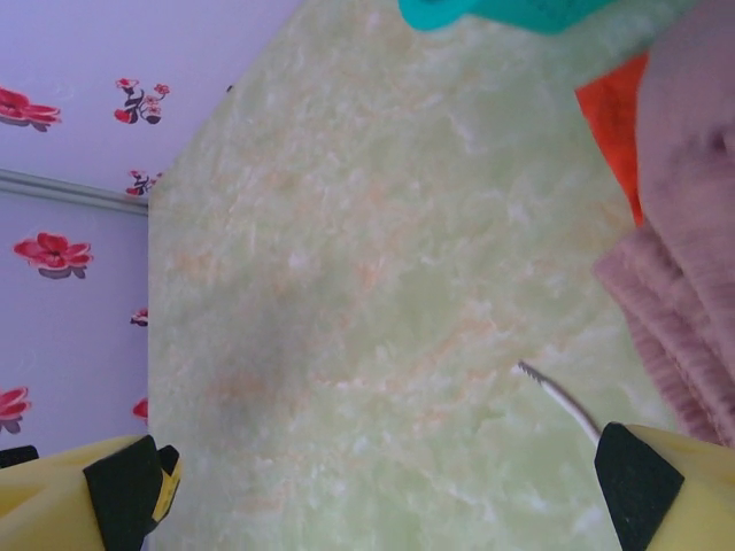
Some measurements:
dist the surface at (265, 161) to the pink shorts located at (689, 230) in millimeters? Around 479 mm
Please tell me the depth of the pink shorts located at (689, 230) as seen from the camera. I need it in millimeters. Around 152 mm
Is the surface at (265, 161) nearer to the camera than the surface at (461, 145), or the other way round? The surface at (461, 145)
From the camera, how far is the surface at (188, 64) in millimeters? Around 595 mm
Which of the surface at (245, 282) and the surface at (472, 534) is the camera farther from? The surface at (245, 282)
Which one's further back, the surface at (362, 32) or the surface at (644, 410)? The surface at (362, 32)
